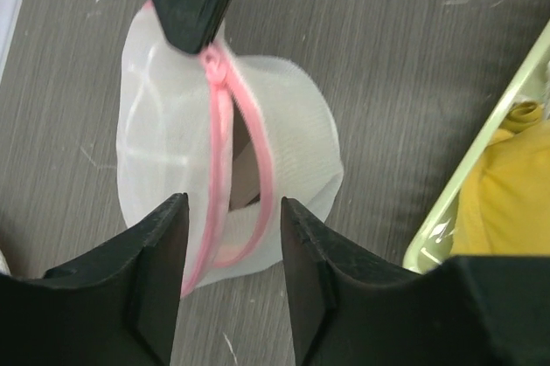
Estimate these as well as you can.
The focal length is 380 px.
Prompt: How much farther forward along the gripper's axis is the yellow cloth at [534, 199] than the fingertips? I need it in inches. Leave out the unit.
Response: 1.4

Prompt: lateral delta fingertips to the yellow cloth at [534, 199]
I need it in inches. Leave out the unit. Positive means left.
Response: -6.7

